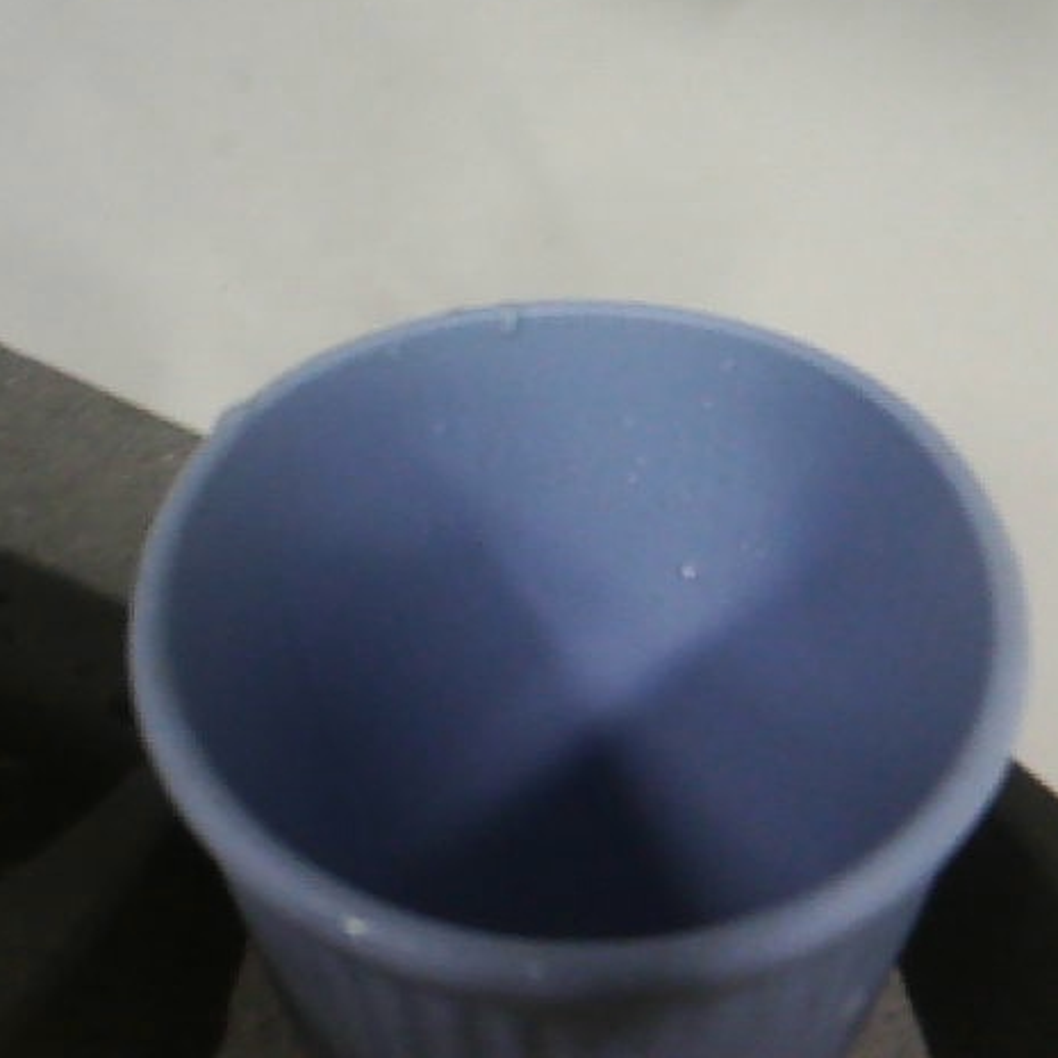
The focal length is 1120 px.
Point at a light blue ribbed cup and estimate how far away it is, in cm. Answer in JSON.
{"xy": [576, 624], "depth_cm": 15.3}
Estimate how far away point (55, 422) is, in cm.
44.5
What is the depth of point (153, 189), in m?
0.405
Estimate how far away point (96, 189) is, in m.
0.413
